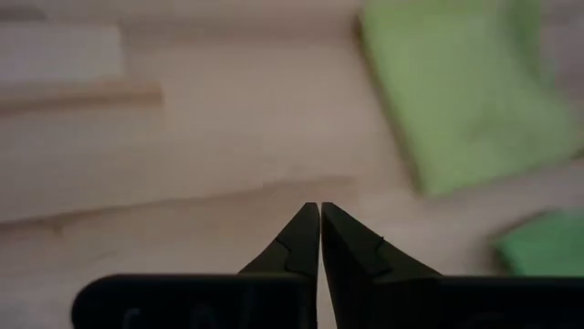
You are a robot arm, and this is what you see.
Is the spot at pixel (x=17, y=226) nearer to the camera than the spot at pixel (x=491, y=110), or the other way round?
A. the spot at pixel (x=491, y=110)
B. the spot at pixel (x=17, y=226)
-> B. the spot at pixel (x=17, y=226)
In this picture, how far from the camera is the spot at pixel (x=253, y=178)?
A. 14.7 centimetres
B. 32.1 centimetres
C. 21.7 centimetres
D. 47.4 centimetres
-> C. 21.7 centimetres
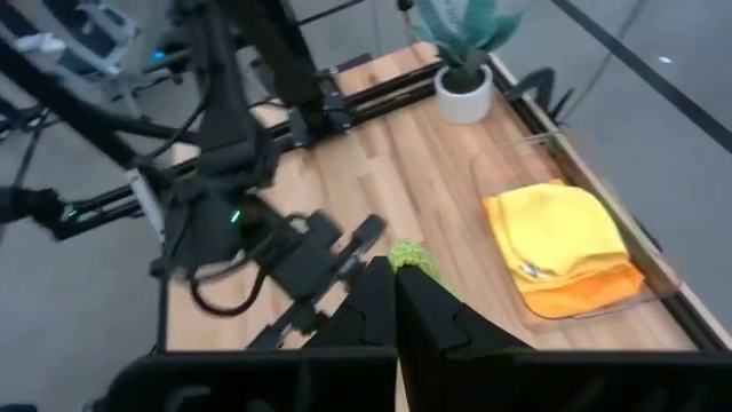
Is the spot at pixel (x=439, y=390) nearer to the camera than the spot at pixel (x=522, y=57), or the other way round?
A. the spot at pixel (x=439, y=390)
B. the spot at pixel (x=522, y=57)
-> A. the spot at pixel (x=439, y=390)
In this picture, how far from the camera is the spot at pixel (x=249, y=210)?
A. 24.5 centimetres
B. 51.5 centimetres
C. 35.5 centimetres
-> C. 35.5 centimetres
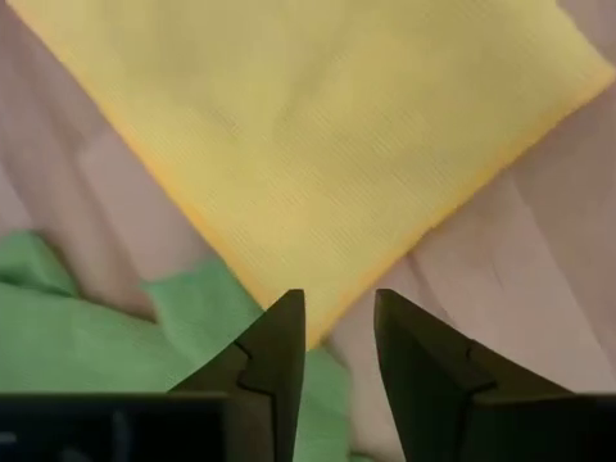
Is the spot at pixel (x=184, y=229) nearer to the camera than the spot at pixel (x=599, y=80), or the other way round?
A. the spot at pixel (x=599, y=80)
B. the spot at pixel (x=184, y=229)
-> A. the spot at pixel (x=599, y=80)
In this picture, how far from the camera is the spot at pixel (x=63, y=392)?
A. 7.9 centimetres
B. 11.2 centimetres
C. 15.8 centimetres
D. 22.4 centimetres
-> D. 22.4 centimetres
